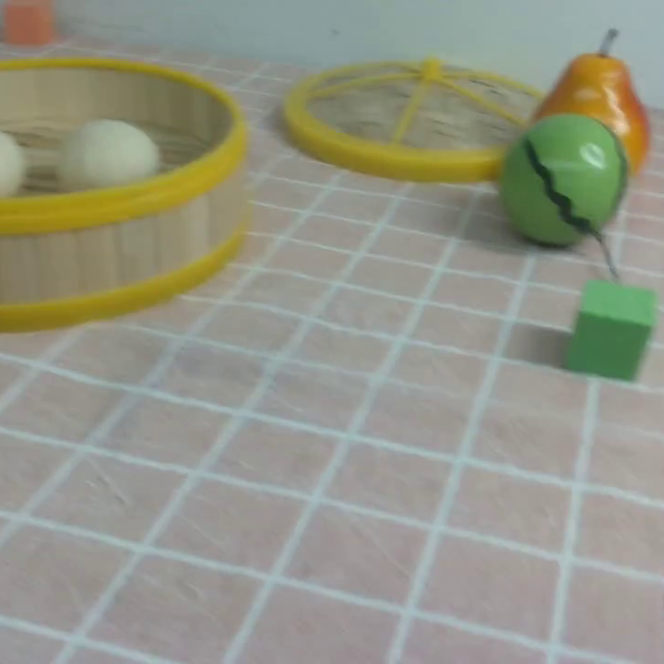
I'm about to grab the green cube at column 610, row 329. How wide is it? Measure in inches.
1.4 inches
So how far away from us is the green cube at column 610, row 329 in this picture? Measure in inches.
15.1 inches
